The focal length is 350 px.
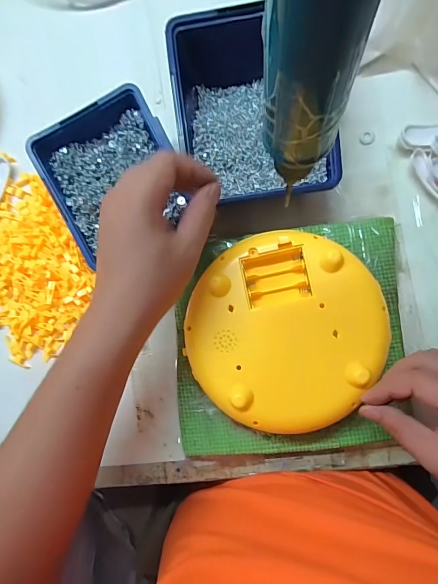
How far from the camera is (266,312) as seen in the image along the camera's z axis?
31.2 cm

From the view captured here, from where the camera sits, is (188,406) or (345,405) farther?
(188,406)

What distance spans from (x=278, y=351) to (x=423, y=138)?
10.11 inches

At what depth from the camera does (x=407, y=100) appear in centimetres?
38.8

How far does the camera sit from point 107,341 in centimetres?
25.0

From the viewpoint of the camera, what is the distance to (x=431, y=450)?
23.6cm

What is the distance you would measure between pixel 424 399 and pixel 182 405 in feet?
0.708

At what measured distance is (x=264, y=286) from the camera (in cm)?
32.6

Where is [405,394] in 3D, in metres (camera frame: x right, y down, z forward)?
(0.138, 0.077, 0.247)

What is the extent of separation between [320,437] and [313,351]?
0.299ft

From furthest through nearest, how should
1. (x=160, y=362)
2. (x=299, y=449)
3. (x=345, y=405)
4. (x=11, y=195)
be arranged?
(x=11, y=195), (x=160, y=362), (x=299, y=449), (x=345, y=405)

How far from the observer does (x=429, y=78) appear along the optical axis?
0.387 metres

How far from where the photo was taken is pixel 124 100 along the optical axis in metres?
0.365

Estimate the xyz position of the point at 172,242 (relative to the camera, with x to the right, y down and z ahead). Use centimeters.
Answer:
(-3.3, -3.3, 25.7)

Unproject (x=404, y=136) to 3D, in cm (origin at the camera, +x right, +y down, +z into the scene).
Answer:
(18.7, -15.2, 36.9)

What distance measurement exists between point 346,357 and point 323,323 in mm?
36

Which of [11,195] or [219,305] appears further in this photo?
[11,195]

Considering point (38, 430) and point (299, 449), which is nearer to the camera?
point (38, 430)

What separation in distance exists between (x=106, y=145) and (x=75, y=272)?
13.0 cm

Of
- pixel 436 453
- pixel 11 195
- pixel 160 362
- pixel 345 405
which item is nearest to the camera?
pixel 436 453

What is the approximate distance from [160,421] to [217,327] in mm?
127

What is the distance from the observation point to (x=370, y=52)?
0.392 meters

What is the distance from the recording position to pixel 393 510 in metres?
0.268
